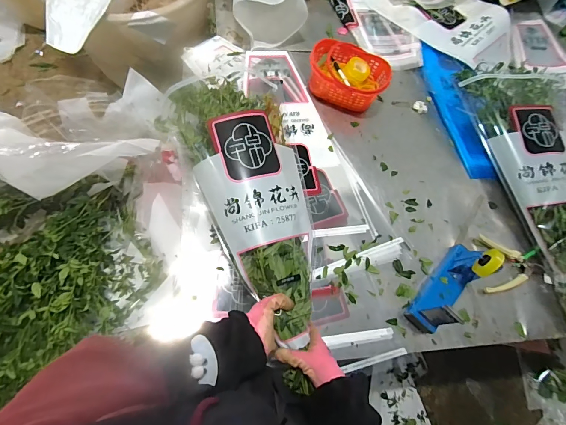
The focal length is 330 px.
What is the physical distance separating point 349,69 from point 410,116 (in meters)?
0.210

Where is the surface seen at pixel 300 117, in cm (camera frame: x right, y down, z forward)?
(4.4, -24.0, 83.9)

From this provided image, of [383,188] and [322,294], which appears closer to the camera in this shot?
[322,294]

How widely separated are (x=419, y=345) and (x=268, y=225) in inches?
16.79

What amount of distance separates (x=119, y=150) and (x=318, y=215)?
24.06 inches

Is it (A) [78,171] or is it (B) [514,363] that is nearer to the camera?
(A) [78,171]

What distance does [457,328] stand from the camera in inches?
28.68

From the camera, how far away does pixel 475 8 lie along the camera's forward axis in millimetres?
1041

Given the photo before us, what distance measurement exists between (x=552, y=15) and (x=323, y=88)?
0.893m

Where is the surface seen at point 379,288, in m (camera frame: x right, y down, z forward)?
(0.211, 0.166, 0.733)

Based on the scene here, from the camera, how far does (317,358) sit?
1.735ft

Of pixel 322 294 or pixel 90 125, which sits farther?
pixel 90 125

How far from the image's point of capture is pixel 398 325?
0.712 meters

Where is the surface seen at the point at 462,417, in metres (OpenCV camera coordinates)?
(0.743, 0.852, 1.401)

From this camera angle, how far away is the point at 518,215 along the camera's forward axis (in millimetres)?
820

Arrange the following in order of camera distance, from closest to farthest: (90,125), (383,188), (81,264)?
(383,188) < (81,264) < (90,125)

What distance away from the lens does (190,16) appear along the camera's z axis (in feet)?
4.185

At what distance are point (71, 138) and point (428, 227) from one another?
1064mm

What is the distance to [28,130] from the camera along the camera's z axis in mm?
963

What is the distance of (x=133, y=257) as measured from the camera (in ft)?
3.393

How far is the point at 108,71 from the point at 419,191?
5.020 ft

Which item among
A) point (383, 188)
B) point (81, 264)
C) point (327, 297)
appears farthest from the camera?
point (81, 264)

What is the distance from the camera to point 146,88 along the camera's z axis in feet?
3.099
